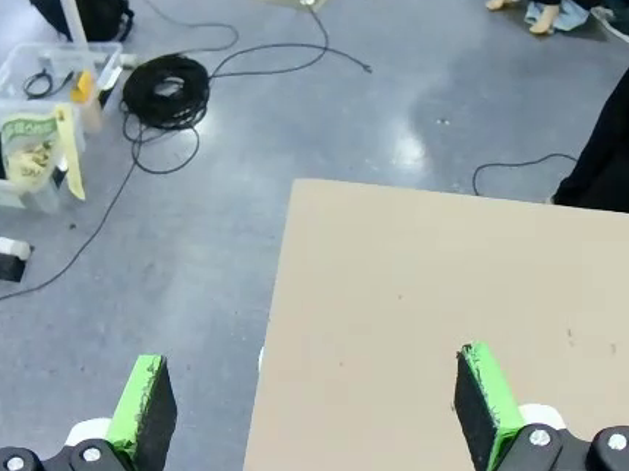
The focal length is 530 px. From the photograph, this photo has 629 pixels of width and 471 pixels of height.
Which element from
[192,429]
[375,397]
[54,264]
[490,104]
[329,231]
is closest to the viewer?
[375,397]

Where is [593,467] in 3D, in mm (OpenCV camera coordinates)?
(53, 45, 86)

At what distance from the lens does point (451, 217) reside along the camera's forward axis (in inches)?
24.34

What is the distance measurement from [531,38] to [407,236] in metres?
2.131

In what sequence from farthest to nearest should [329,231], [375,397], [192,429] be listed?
[192,429], [329,231], [375,397]

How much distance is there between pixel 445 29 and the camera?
2.289 m

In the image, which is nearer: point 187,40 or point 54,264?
point 54,264

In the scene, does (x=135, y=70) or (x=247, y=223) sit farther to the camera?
(x=135, y=70)

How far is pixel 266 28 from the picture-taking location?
2290 mm

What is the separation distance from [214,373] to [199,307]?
8.48 inches

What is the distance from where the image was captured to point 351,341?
1.757 feet

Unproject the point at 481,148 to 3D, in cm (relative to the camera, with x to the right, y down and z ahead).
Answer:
(62.2, -31.8, 188.5)

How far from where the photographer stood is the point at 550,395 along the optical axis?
0.500 metres

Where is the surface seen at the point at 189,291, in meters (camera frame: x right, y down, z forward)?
(-0.387, 0.177, 1.609)

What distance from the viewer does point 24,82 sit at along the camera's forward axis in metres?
2.153

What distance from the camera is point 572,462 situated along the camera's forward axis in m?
0.090

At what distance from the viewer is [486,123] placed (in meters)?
1.959

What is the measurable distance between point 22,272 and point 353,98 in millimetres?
1396

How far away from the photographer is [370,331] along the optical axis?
541 mm

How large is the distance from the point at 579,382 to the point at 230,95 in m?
1.807

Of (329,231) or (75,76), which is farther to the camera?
(75,76)

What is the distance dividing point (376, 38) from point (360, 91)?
36.9 centimetres

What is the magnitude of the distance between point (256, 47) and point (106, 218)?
1011mm
